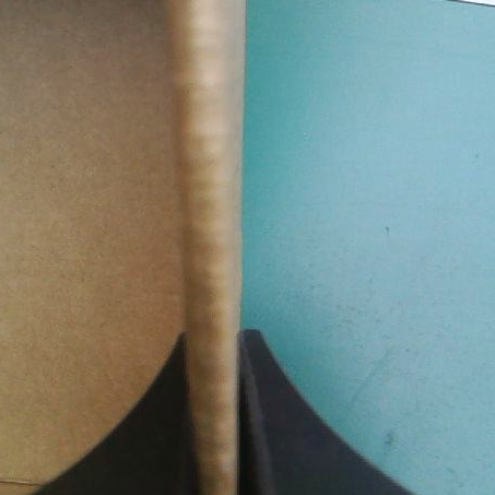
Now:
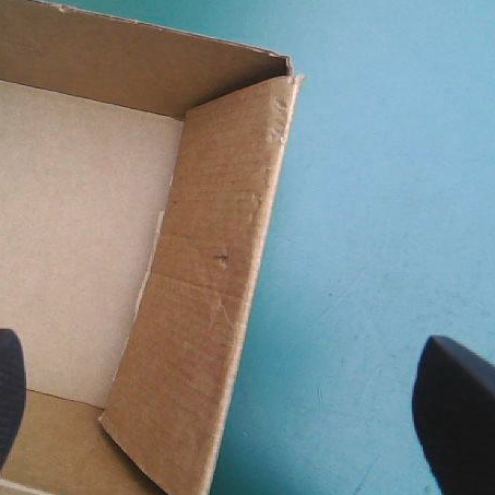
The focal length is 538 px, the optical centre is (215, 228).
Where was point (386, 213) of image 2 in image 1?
[295, 250]
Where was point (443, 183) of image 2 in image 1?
[337, 224]
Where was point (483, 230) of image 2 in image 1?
[371, 256]
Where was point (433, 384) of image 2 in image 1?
on the gripper
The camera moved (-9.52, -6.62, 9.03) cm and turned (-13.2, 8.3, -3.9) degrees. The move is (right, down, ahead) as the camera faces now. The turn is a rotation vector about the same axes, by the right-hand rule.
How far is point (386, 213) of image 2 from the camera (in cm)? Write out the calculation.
Same point in image 1: (295, 250)
Lens distortion: small
Without the rotation = (295, 250) rotated by (13.2, -8.3, 3.9) degrees = (219, 128)
Shift in x = 219 - 386 = -167 px
Pixels from centre = 219 - 215 = 4 px
Depth = (focal length * move right - pixels from centre * move ahead) / shift = (538 * (-9.52) - 4 * 9.03) / (-167) = (-5121.76 - 36.12) / (-167) = -5157.88 / (-167) = 30.9 cm
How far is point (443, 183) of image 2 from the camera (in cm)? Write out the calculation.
Same point in image 1: (337, 224)
Lens distortion: small
Without the rotation = (337, 224) rotated by (13.2, -8.3, 3.9) degrees = (263, 105)
Shift in x = 263 - 443 = -180 px
Pixels from centre = 263 - 215 = 48 px
Depth = (focal length * move right - pixels from centre * move ahead) / shift = (538 * (-9.52) - 48 * 9.03) / (-180) = (-5121.76 - 433.44) / (-180) = -5555.2 / (-180) = 30.9 cm
